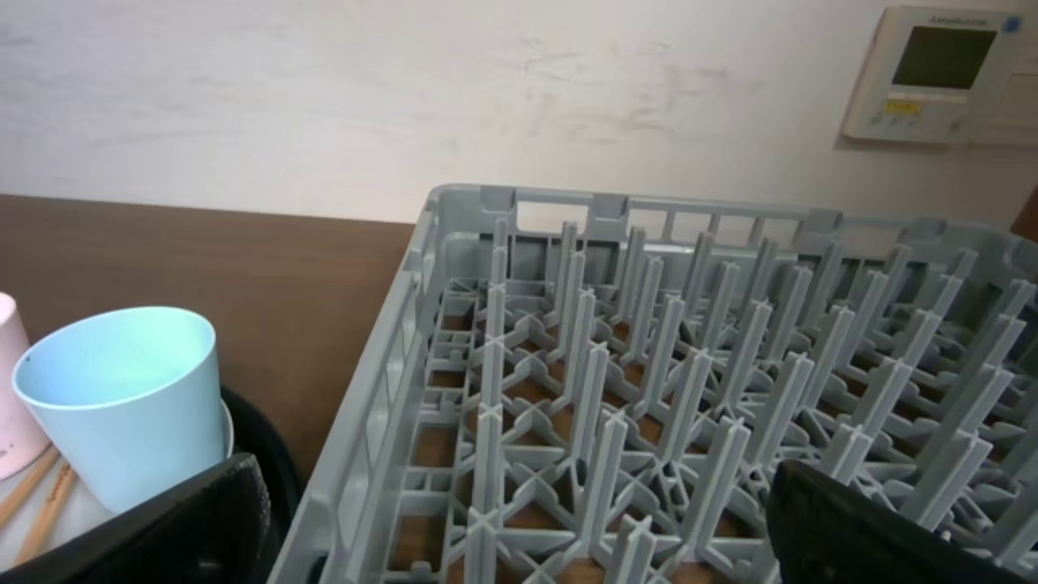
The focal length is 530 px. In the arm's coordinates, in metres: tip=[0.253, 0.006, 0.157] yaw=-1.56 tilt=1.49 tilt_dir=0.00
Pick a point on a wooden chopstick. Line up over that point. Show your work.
Wooden chopstick: at (38, 536)
Spot straight below the gripper: below the image
Gap right in the image ≈ -0.218 m
Gap up in the image ≈ 0.092 m
Image right, in the arm's axes = (cos(yaw), sin(yaw)) = (cos(-1.56), sin(-1.56)) = (0.011, -1.000)
Image up, in the arm's axes = (-sin(yaw), cos(yaw)) = (1.000, 0.011)
Move = gap right · image right + gap up · image up = -0.218 · (0.011, -1.000) + 0.092 · (1.000, 0.011) = (0.090, 0.219) m
New position = tip + move = (0.253, 0.006) + (0.090, 0.219) = (0.343, 0.225) m
Length of the move = √(0.090² + 0.219²) = 0.237 m
Lined up before moving (within 0.02 m)? 0.237 ≥ 0.02, so no
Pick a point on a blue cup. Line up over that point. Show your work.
Blue cup: at (117, 380)
Spot straight below the gripper: below the image
Gap right in the image ≈ -0.194 m
Gap up in the image ≈ 0.139 m
Image right, in the arm's axes = (cos(yaw), sin(yaw)) = (cos(-1.56), sin(-1.56)) = (0.011, -1.000)
Image up, in the arm's axes = (-sin(yaw), cos(yaw)) = (1.000, 0.011)
Move = gap right · image right + gap up · image up = -0.194 · (0.011, -1.000) + 0.139 · (1.000, 0.011) = (0.137, 0.196) m
New position = tip + move = (0.253, 0.006) + (0.137, 0.196) = (0.390, 0.202) m
Length of the move = √(0.137² + 0.196²) = 0.239 m
Lined up before moving (within 0.02 m)? 0.239 ≥ 0.02, so no
